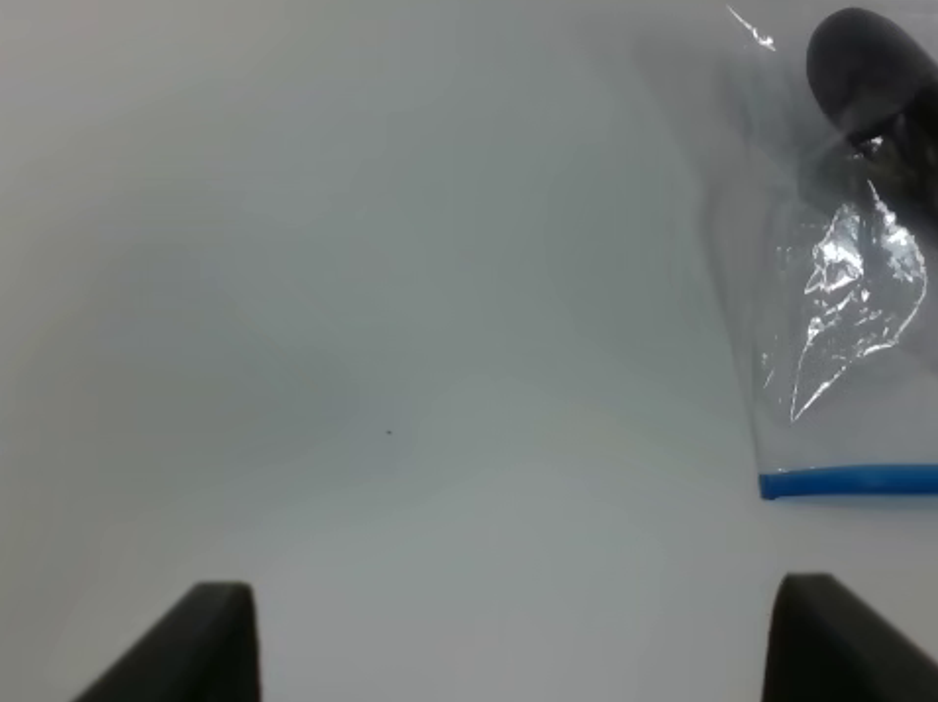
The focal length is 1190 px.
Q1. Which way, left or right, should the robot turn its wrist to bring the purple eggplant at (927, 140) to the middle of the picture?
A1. right

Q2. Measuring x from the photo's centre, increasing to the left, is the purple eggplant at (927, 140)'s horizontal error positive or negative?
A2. negative

